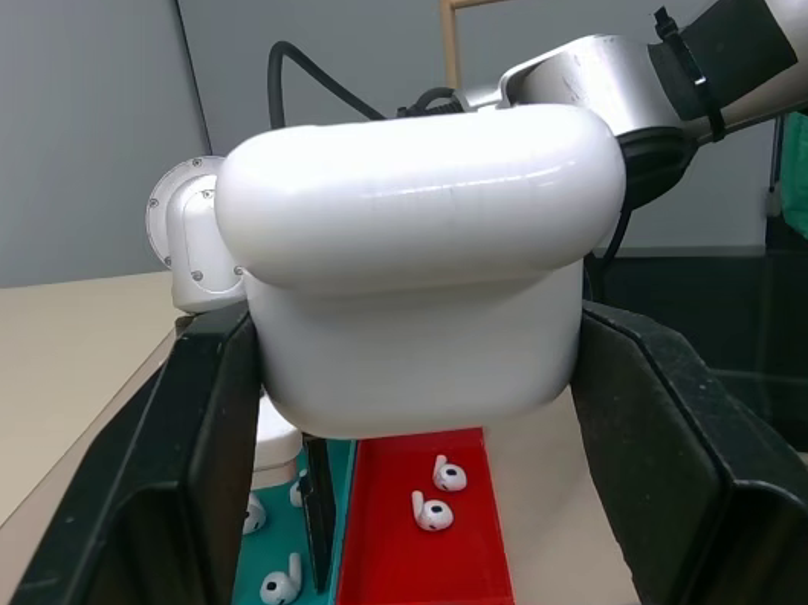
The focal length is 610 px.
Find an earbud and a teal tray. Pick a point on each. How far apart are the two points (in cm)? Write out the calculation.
Earbud: at (281, 588), depth ≈ 27.4 cm
Teal tray: at (268, 550), depth ≈ 30.9 cm
Offset across the image ≈ 1.2 cm
Depth offset = 30.9 - 27.4 = 3.5 cm
Distance = √(offset across the image² + depth offset²) = √(1.2² + 3.5²) = 3.7 cm
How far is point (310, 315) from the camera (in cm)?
8.6
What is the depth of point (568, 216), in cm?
7.2
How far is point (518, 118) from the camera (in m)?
0.076
